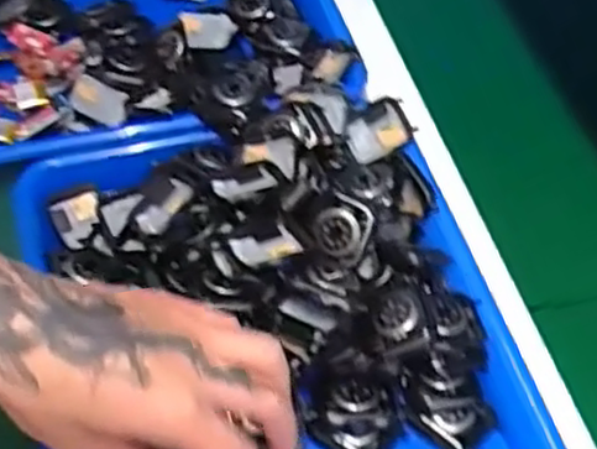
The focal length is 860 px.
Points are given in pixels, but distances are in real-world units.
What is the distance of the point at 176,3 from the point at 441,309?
329 millimetres

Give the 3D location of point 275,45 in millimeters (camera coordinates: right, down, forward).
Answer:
(-17, -126, 611)

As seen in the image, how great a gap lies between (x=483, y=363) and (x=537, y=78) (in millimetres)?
581

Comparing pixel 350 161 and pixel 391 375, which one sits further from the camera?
pixel 350 161

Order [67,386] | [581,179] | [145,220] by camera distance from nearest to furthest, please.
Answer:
[67,386], [145,220], [581,179]

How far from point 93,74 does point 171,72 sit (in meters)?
0.053

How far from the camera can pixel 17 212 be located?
0.522 m

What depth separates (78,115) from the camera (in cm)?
56.1

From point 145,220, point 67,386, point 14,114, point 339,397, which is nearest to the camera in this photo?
point 67,386

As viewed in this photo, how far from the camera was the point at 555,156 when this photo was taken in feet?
3.321

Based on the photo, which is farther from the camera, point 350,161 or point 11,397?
point 350,161

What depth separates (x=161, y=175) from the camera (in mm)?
515

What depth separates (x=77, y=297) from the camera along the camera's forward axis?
358 mm

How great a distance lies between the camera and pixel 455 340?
44.7 cm

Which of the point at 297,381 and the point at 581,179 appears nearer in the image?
the point at 297,381

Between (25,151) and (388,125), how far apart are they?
0.228 metres

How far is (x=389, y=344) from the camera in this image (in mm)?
441

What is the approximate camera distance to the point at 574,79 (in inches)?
37.58

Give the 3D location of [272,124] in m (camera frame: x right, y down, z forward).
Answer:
(-0.016, -0.060, 0.518)

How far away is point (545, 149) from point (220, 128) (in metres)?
0.576

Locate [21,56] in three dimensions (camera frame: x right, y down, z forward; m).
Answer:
(-0.192, -0.116, 0.594)

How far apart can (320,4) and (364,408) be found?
33.9cm

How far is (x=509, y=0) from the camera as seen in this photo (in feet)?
2.894
